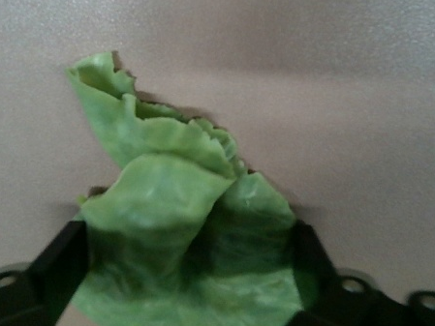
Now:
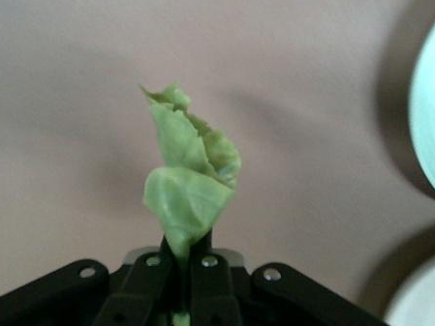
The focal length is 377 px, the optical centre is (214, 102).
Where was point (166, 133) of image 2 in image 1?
moved
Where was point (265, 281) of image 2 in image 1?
on the gripper
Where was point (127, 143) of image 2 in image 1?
out of view
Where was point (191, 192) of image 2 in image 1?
moved
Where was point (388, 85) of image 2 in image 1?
out of view
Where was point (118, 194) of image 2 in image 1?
out of view
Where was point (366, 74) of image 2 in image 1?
out of view
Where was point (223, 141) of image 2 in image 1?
moved
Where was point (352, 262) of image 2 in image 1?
out of view
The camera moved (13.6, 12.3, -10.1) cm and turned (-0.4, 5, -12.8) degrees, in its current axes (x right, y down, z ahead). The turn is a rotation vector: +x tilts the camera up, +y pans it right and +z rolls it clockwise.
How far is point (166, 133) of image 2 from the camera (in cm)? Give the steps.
Match in image 1: it moved, so can't triangulate
Depth: about 13.0 cm
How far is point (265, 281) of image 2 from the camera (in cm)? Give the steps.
Match in image 1: it moves with the camera, so can't triangulate
Depth: about 10.7 cm
